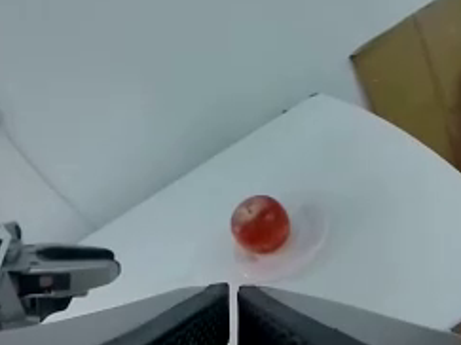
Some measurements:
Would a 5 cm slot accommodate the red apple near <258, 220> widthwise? No
